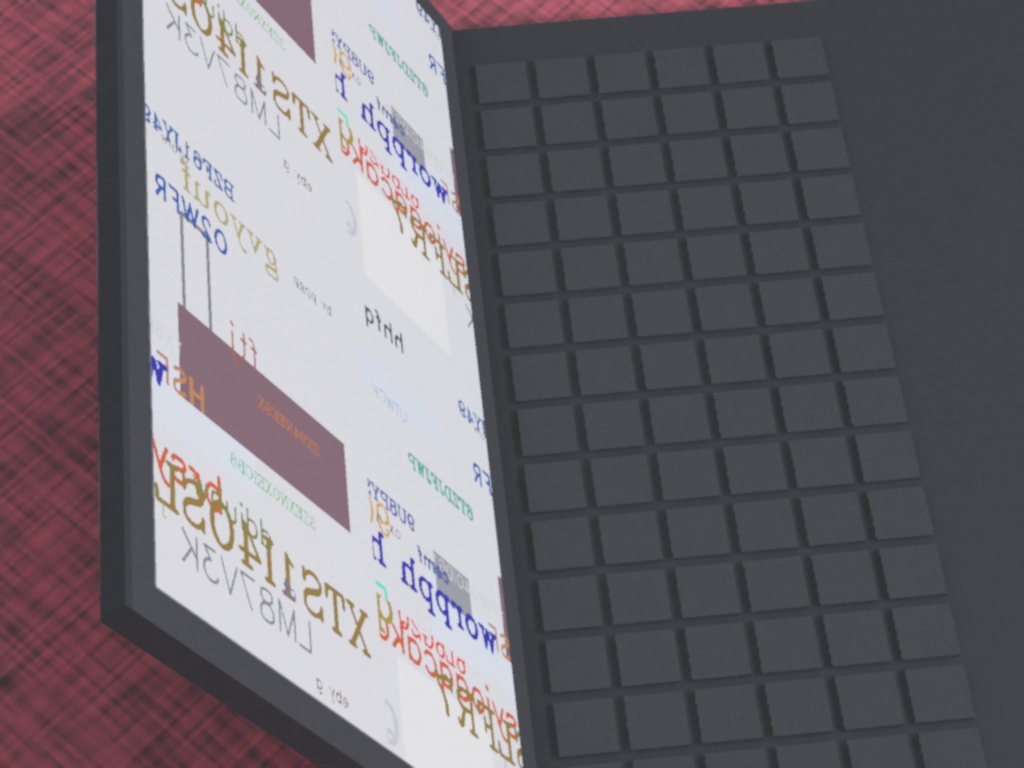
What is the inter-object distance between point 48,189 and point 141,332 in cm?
25.5

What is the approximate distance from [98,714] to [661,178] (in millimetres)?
237

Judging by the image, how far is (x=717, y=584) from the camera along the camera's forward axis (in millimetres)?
697

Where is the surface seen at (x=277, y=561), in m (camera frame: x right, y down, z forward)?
(-0.053, 0.040, 0.573)

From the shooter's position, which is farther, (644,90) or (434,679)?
(644,90)

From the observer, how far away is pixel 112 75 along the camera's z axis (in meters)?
0.591

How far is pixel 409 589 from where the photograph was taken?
0.633 m

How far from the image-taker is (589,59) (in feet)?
2.652

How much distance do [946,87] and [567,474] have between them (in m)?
0.189

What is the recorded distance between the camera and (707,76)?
802 mm

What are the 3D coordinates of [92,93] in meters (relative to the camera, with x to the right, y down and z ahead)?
(-0.135, -0.094, 0.819)

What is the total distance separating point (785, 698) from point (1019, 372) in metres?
0.130

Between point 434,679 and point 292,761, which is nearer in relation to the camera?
point 434,679

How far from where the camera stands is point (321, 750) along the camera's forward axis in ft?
1.865

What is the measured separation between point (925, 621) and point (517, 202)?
184 mm

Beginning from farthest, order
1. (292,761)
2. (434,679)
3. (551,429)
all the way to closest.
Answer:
(551,429) → (292,761) → (434,679)

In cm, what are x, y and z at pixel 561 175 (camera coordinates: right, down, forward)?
(1.5, -6.4, 78.0)

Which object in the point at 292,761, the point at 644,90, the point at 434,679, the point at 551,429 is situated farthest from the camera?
the point at 644,90

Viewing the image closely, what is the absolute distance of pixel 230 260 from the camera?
1.990 feet

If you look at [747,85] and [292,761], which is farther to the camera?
[747,85]

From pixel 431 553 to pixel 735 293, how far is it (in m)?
0.150

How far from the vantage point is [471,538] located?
2.233 feet

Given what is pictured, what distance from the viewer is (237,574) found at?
0.554 metres
